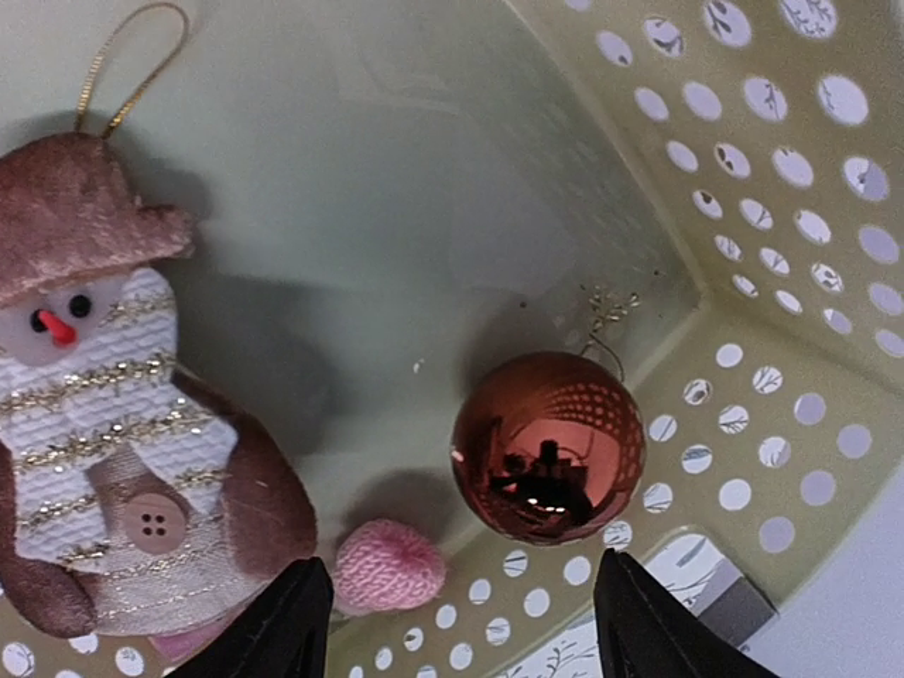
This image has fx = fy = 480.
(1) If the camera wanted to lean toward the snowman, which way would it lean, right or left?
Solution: left
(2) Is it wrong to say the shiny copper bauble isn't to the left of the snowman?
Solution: no
